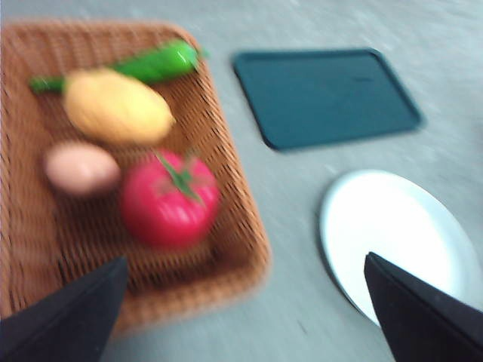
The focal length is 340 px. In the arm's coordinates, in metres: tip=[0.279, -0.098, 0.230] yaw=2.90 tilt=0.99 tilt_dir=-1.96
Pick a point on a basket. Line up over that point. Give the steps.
Basket: at (241, 227)
Where the gripper would land: (194, 356)
Gap right in the picture ≈ 0.027 m
Gap up in the picture ≈ 0.093 m
Picture right, in the arm's axes = (cos(yaw), sin(yaw)) = (cos(2.90), sin(2.90)) = (-0.971, 0.239)
Picture up, in the arm's axes = (-sin(yaw), cos(yaw)) = (-0.239, -0.971)
Move = gap right × picture right + gap up × picture up = 0.027 × (-0.971, 0.239) + 0.093 × (-0.239, -0.971) = (-0.048, -0.084) m
Target = tip + move = (0.279, -0.098) + (-0.048, -0.084) = (0.231, -0.182) m
Length of the move = √((-0.048)² + (-0.084)²) = 0.097 m
Lined up already (within 0.02 m)? 0.097 ≥ 0.02, so no
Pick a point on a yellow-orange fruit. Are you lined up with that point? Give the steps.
Yellow-orange fruit: at (117, 105)
Where the gripper would land: (194, 356)
Gap right in the picture ≈ -0.093 m
Gap up in the picture ≈ 0.187 m
Picture right, in the arm's axes = (cos(yaw), sin(yaw)) = (cos(2.90), sin(2.90)) = (-0.971, 0.239)
Picture up, in the arm's axes = (-sin(yaw), cos(yaw)) = (-0.239, -0.971)
Move = gap right × picture right + gap up × picture up = -0.093 × (-0.971, 0.239) + 0.187 × (-0.239, -0.971) = (0.046, -0.204) m
Target = tip + move = (0.279, -0.098) + (0.046, -0.204) = (0.325, -0.302) m
Length of the move = √(0.046² + (-0.204)²) = 0.209 m
Lined up (within 0.02 m)? 0.209 ≥ 0.02, so no
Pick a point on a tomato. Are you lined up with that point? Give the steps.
Tomato: at (170, 199)
Where the gripper would land: (194, 356)
Gap right in the picture ≈ -0.036 m
Gap up in the picture ≈ 0.095 m
Picture right, in the arm's axes = (cos(yaw), sin(yaw)) = (cos(2.90), sin(2.90)) = (-0.971, 0.239)
Picture up, in the arm's axes = (-sin(yaw), cos(yaw)) = (-0.239, -0.971)
Move = gap right × picture right + gap up × picture up = -0.036 × (-0.971, 0.239) + 0.095 × (-0.239, -0.971) = (0.012, -0.101) m
Target = tip + move = (0.279, -0.098) + (0.012, -0.101) = (0.291, -0.199) m
Length of the move = √(0.012² + (-0.101)²) = 0.102 m
Lined up (within 0.02 m)? 0.102 ≥ 0.02, so no
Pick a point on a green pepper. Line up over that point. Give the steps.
Green pepper: at (155, 63)
Where the gripper would land: (194, 356)
Gap right in the picture ≈ -0.071 m
Gap up in the picture ≈ 0.256 m
Picture right, in the arm's axes = (cos(yaw), sin(yaw)) = (cos(2.90), sin(2.90)) = (-0.971, 0.239)
Picture up, in the arm's axes = (-sin(yaw), cos(yaw)) = (-0.239, -0.971)
Move = gap right × picture right + gap up × picture up = -0.071 × (-0.971, 0.239) + 0.256 × (-0.239, -0.971) = (0.008, -0.266) m
Target = tip + move = (0.279, -0.098) + (0.008, -0.266) = (0.287, -0.364) m
Length of the move = √(0.008² + (-0.266)²) = 0.266 m
Lined up already (within 0.02 m)? 0.266 ≥ 0.02, so no
